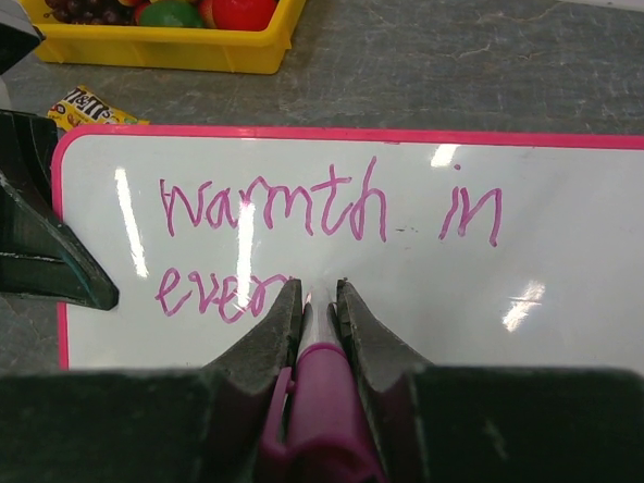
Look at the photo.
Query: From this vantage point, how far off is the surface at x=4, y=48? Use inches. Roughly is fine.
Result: 9 inches
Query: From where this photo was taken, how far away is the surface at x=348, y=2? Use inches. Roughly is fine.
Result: 22 inches
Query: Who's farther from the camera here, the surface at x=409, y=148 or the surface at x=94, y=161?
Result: the surface at x=94, y=161
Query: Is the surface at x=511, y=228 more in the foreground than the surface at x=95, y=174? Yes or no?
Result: yes
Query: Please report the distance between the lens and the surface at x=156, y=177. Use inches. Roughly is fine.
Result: 9 inches
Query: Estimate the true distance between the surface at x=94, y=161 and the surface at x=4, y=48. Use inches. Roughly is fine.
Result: 3 inches
